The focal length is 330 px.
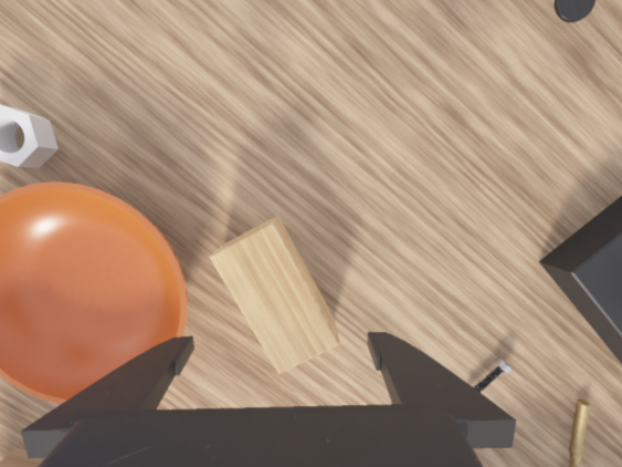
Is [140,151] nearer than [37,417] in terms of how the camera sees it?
Yes

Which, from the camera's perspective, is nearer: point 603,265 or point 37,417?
point 603,265

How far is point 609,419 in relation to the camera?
201 mm

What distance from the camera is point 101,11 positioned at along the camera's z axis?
16.0cm

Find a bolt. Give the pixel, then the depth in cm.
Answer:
(494, 374), 18.8 cm

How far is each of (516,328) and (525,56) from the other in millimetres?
144

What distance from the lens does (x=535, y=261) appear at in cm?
18.4

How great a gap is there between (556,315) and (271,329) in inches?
6.37

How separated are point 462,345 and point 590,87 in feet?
0.491

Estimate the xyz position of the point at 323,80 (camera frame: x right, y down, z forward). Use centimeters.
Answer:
(0.6, -7.7, 16.7)

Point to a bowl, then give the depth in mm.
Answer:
(64, 287), 177 mm

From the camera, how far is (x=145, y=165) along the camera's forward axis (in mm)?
172

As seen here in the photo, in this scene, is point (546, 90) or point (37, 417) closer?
point (546, 90)

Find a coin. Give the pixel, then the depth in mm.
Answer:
(575, 0), 163 mm

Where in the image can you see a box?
(615, 278)

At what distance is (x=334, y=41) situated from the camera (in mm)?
165

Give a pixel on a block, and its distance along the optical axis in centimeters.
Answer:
[276,294], 15.2 centimeters

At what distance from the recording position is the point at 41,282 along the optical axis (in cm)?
17.5

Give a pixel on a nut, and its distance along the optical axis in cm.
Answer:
(4, 136), 16.2 cm

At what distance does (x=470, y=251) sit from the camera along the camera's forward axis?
0.183m

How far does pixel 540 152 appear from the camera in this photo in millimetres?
175

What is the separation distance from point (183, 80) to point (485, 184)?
165 millimetres

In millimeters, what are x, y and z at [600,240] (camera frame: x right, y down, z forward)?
(141, 4, 164)
